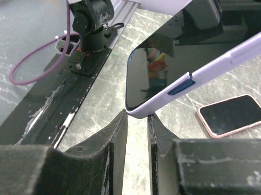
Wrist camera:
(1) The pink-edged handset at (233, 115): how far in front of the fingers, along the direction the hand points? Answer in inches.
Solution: 5.4 in.
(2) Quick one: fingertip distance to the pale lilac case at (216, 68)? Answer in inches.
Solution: 2.9 in.
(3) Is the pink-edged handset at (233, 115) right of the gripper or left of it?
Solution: Right.
